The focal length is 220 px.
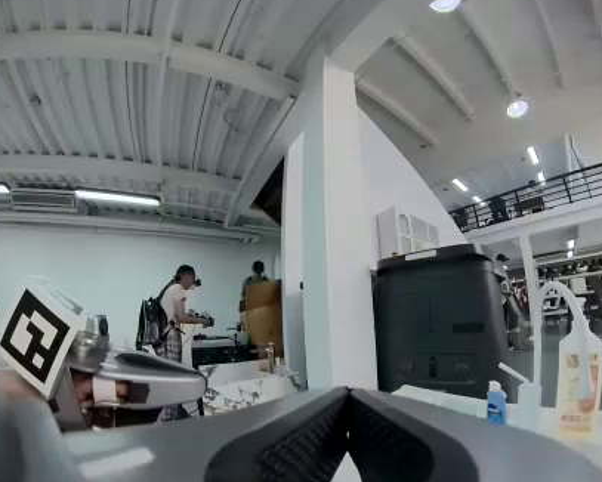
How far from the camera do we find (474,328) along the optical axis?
0.609 meters

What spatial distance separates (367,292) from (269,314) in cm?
114.2

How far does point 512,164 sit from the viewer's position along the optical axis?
4.002 meters

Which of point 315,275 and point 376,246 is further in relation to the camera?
point 376,246

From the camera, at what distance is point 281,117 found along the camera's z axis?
1819 mm

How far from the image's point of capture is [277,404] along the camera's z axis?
0.259ft

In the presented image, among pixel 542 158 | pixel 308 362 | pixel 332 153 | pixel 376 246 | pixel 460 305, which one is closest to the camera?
pixel 460 305

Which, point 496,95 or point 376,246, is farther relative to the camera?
point 496,95

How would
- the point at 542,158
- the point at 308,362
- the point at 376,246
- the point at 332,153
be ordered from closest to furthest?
the point at 308,362
the point at 332,153
the point at 376,246
the point at 542,158

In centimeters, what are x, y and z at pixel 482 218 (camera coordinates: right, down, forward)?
(462.2, -76.9, 461.2)

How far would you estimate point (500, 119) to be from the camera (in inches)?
150.61

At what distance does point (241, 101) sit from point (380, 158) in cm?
179.0

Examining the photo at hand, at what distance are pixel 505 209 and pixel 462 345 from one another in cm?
582.9

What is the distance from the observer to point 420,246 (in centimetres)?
233.6

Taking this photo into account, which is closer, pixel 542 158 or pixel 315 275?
pixel 315 275

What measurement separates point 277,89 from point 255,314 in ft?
5.858

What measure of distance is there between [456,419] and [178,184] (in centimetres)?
324.0

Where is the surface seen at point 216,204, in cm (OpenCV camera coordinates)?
(-140.7, -61.6, 378.0)

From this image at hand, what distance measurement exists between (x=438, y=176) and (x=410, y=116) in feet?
5.850

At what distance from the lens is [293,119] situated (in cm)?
182.0

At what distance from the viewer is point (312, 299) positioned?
0.914 meters

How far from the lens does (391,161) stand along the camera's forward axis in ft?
9.503

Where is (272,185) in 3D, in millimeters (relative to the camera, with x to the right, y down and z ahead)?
(-373, -725, 2980)
